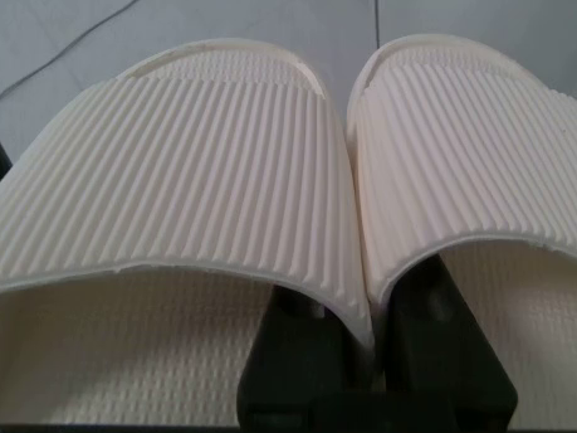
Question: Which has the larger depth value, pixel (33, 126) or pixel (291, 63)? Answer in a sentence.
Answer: The farther one is pixel (33, 126).

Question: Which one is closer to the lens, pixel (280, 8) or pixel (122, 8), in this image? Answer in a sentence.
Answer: The closer one is pixel (280, 8).

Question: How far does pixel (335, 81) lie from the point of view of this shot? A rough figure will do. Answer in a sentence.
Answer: The camera is 33 in from pixel (335, 81).

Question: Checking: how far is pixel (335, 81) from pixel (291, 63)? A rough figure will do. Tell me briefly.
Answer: Close to 28 in.

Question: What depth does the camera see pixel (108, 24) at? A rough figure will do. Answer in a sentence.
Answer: It's 44 in away.

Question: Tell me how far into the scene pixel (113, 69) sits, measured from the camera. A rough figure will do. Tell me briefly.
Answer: Estimated at 41 in.

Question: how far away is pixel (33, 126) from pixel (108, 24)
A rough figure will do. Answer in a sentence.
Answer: That's roughly 13 in.

